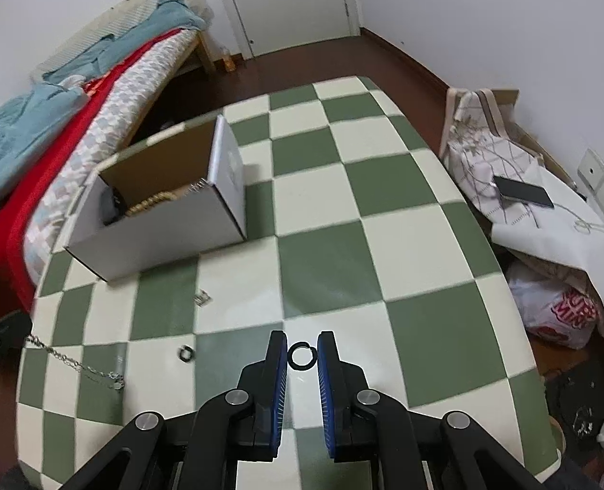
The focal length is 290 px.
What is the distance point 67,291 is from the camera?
284 millimetres

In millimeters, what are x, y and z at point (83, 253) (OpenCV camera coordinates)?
(-214, 4, 230)

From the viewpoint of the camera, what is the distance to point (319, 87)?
0.419m

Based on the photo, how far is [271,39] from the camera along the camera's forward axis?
6.015 feet

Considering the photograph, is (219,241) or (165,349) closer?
(165,349)

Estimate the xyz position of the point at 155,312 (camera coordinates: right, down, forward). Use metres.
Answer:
(-0.133, 0.060, 0.238)

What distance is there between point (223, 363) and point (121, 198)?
237 millimetres

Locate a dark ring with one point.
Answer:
(302,354)

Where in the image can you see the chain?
[75,363]

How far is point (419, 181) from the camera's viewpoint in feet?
0.864

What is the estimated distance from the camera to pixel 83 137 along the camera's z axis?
57.2cm

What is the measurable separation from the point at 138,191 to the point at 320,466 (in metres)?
0.349

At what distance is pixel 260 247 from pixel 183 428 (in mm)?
200

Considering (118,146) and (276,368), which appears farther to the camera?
(118,146)

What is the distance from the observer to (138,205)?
1.105 feet

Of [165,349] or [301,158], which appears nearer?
[165,349]

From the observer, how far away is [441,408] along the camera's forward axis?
0.151m

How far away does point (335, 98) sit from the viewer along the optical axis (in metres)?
0.386

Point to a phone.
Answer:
(523, 191)

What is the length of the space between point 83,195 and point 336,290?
0.477 metres
